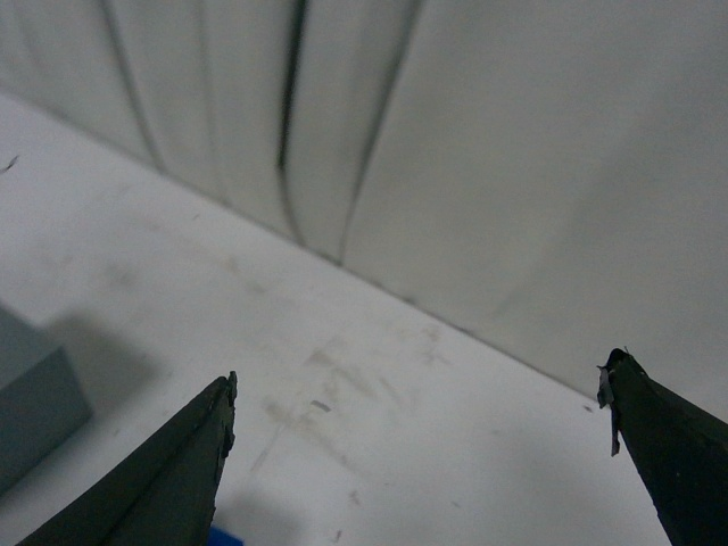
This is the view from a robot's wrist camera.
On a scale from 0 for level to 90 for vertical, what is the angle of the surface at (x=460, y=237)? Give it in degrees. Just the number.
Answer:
79
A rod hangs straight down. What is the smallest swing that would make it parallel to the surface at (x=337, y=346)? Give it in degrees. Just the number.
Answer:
90
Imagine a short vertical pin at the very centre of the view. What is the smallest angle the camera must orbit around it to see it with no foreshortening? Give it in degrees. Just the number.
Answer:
43
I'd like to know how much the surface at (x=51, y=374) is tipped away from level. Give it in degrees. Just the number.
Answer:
89
